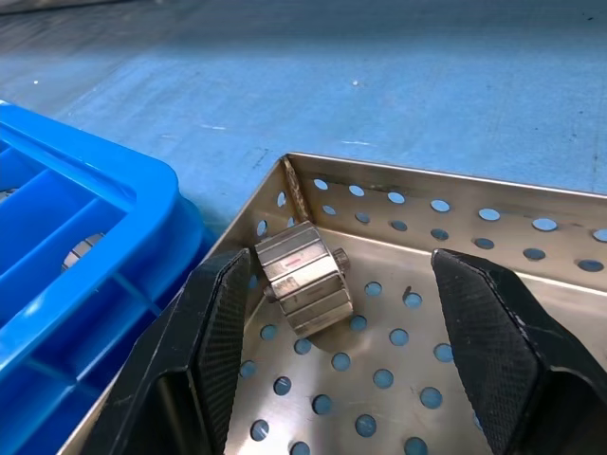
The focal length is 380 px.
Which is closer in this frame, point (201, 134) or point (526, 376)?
point (526, 376)

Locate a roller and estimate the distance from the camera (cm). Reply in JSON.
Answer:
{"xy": [303, 277], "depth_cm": 11.4}

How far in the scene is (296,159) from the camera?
138mm

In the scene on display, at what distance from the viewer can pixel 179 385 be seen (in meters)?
0.060

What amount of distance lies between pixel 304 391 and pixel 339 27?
268mm

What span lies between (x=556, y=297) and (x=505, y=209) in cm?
3.7

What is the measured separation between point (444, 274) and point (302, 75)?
193mm

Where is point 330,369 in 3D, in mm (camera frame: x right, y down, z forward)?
(10, 45, 120)

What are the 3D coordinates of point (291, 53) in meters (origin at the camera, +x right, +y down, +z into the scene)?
(-0.005, -0.130, 0.278)

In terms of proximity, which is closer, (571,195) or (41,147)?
(571,195)

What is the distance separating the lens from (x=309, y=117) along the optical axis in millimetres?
216

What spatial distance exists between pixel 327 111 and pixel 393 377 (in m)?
0.152

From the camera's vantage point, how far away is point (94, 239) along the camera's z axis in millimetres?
133

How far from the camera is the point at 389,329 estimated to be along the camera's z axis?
0.123 m

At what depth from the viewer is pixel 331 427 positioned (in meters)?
0.109

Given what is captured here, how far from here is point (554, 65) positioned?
0.617 feet

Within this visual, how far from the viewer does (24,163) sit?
197 mm

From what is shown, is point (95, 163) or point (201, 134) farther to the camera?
point (201, 134)
